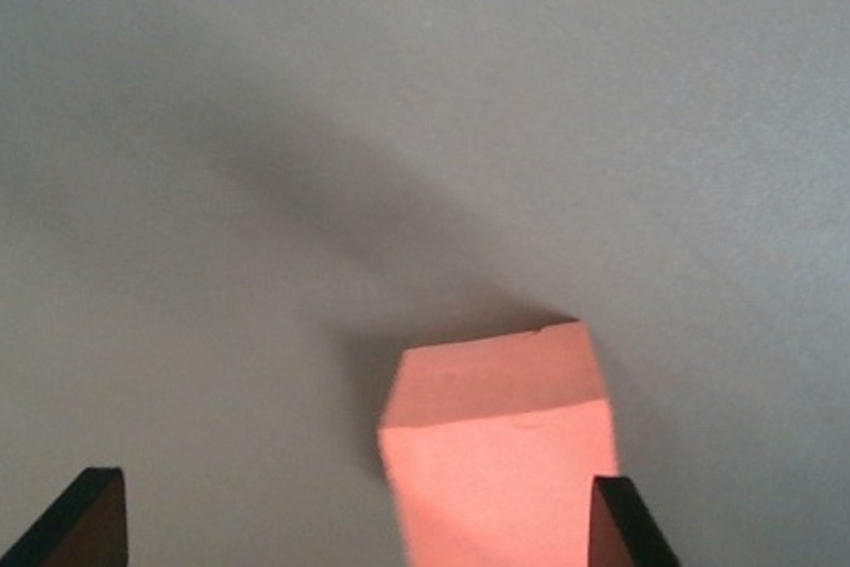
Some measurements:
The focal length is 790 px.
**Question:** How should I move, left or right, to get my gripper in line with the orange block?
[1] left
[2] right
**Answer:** 2

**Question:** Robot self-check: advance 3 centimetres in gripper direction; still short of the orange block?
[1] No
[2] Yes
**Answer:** 2

